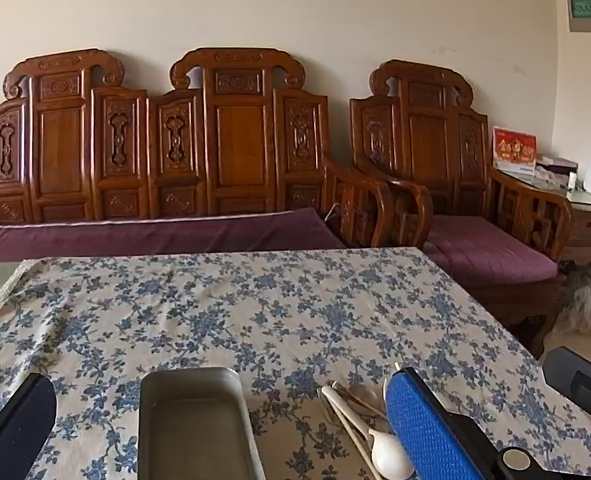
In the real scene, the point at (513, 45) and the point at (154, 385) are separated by 2.16 meters, point to point.
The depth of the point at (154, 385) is 0.47 meters.
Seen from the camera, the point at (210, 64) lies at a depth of 1.45 meters.
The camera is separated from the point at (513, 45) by 1.72 meters.
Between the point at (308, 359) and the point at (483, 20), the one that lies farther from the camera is the point at (483, 20).
